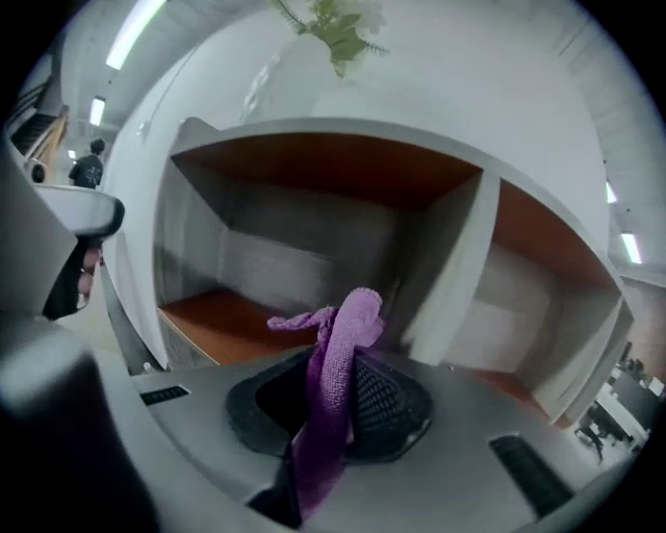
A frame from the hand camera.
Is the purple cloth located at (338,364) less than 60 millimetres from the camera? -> No
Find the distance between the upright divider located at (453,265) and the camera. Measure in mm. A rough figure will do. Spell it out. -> Seventy-nine millimetres
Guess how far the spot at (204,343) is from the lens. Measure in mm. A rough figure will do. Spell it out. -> One hundred thirty-four millimetres
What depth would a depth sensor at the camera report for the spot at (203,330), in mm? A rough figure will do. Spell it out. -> One hundred fifty millimetres
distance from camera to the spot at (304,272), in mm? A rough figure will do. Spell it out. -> Two hundred twenty-nine millimetres
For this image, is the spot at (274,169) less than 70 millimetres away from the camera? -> No
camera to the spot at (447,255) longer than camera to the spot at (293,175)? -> No
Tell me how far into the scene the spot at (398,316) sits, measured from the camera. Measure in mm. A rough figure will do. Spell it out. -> One hundred sixty-one millimetres
